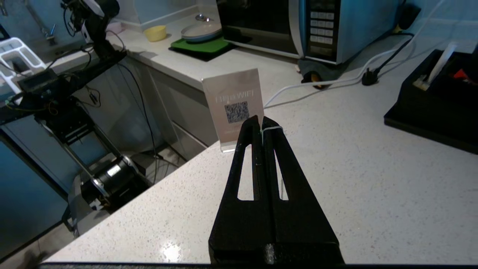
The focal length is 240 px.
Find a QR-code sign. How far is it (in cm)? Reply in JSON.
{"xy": [236, 109], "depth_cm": 44.1}
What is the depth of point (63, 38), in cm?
143.7
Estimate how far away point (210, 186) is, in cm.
41.7
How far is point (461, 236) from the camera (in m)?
0.299
